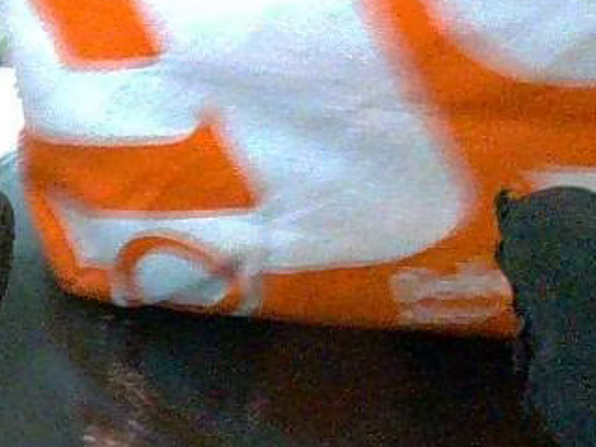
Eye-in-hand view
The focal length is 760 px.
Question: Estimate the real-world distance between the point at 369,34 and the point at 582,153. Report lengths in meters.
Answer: That's roughly 0.080 m.

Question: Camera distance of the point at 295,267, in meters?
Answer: The point at 295,267 sits about 0.289 m away.

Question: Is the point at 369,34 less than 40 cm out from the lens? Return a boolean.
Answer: True

